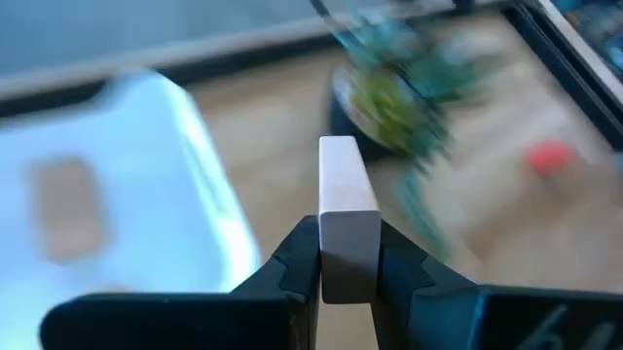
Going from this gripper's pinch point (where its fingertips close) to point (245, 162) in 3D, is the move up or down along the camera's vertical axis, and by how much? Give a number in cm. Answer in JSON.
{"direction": "up", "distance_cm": 3.2}

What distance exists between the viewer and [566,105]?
490 millimetres

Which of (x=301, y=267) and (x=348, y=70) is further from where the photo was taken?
(x=348, y=70)

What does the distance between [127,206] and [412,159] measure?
0.758ft

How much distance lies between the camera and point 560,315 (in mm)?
35

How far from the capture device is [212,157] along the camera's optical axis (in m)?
0.181

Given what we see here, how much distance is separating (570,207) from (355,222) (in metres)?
0.453

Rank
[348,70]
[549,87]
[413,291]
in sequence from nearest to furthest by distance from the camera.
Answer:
[413,291]
[348,70]
[549,87]

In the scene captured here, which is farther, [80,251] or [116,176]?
[116,176]

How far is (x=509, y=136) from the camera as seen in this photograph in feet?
1.343

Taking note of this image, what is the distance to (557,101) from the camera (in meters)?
0.486

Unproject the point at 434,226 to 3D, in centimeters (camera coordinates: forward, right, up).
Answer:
(29.8, 11.5, -4.6)

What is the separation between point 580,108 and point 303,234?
613mm

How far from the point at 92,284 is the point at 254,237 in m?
0.109

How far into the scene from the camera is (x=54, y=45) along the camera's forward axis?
0.252m

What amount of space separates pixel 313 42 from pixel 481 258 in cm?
28.5

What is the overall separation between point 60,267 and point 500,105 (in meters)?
0.503

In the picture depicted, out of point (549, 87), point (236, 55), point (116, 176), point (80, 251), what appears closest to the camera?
point (80, 251)

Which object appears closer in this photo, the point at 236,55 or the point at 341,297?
the point at 341,297

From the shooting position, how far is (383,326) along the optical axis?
0.076 m

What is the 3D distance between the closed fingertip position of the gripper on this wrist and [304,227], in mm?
20

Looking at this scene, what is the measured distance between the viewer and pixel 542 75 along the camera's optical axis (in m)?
0.502

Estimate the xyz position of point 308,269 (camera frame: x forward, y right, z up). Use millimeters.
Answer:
(68, -1, -20)

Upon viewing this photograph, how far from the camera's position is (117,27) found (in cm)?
27.8

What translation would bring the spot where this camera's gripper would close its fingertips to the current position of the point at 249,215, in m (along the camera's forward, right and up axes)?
(0.143, -0.061, -0.011)

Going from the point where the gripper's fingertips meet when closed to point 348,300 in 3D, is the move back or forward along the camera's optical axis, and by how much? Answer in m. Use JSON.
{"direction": "back", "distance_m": 0.027}

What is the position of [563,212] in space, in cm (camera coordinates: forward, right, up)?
(38.8, 31.1, -4.3)
